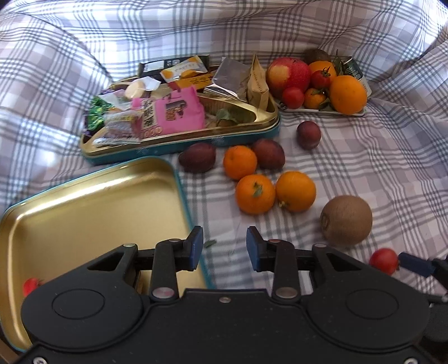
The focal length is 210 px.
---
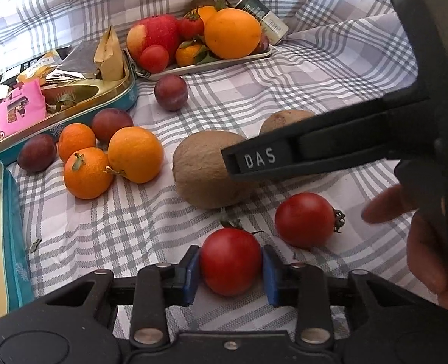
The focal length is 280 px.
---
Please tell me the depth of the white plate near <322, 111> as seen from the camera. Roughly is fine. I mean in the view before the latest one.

30 cm.

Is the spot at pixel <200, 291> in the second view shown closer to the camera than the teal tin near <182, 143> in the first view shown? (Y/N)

Y.

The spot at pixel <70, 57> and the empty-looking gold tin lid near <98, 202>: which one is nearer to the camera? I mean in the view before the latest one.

The empty-looking gold tin lid near <98, 202>.

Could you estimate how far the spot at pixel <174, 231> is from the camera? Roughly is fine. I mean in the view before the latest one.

21 cm.

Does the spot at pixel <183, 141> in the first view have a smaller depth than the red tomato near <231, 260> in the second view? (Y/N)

N.

